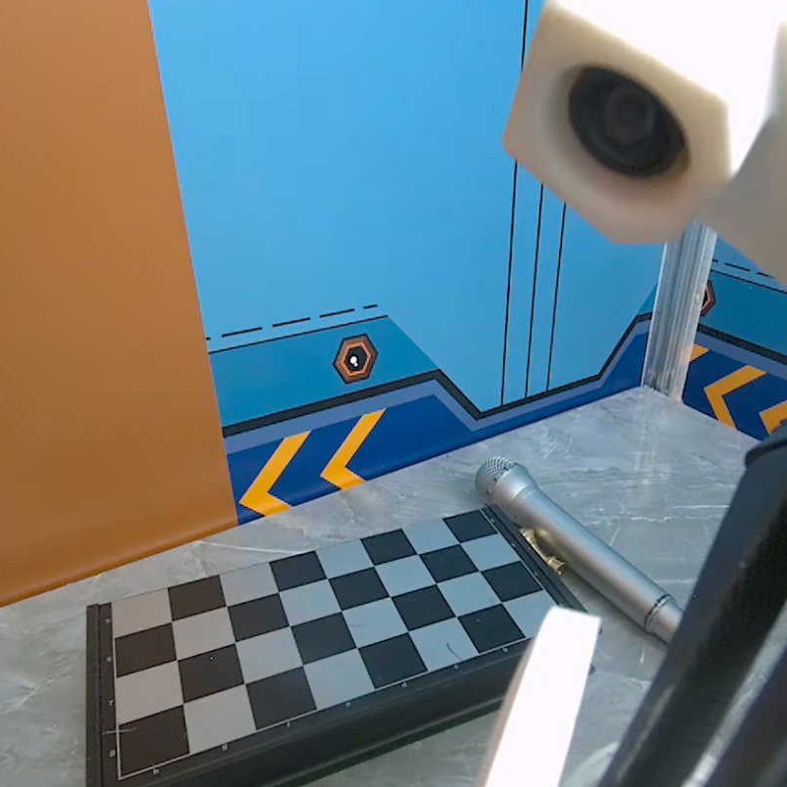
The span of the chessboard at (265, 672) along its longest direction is 31 cm.
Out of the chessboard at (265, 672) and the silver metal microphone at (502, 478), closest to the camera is the chessboard.
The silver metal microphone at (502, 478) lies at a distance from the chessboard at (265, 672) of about 27 cm.
